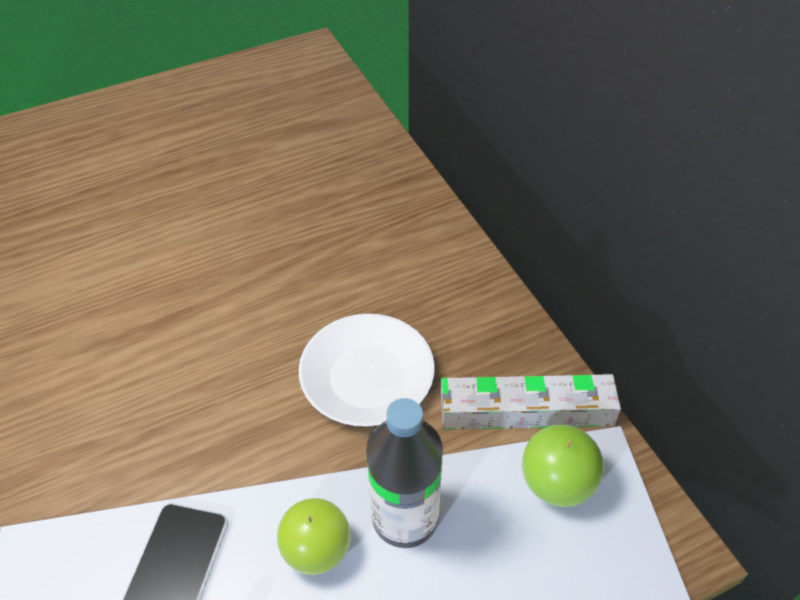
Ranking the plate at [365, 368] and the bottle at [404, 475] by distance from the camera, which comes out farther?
The plate.
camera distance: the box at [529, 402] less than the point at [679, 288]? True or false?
True.
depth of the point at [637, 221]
1.034m.
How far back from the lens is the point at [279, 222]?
1.094m.
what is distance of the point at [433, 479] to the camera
0.712m.
